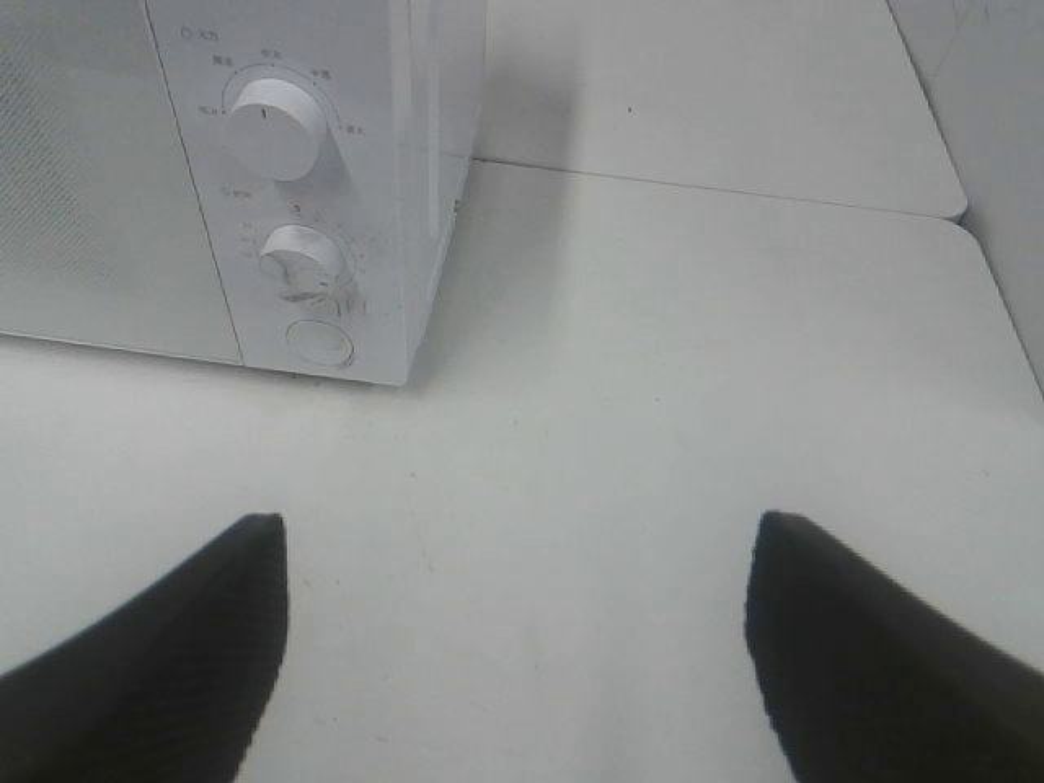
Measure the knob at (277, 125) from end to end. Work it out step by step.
True size: about 3.9 cm
Opposite edges: (254, 172), (298, 86)
Size in pixels = sqrt((298 - 254)^2 + (172 - 86)^2) = 97 px
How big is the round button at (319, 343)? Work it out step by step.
True size: about 3.5 cm
Opposite edges: (287, 332), (352, 354)
Size in pixels = sqrt((352 - 287)^2 + (354 - 332)^2) = 69 px
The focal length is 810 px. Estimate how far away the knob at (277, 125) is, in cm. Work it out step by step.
Distance = focal length * true size / size in pixels = 810 * 3.9 / 97 = 32.6 cm
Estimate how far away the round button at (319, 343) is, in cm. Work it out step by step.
Distance = focal length * true size / size in pixels = 810 * 3.5 / 69 = 41.1 cm
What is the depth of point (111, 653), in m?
0.08
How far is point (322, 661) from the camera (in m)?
0.37
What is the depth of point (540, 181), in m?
0.62
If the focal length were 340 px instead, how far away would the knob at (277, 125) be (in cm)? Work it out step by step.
Distance = focal length * true size / size in pixels = 340 * 3.9 / 97 = 13.7 cm
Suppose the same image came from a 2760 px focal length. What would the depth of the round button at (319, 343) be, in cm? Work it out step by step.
Distance = focal length * true size / size in pixels = 2760 * 3.5 / 69 = 140.0 cm
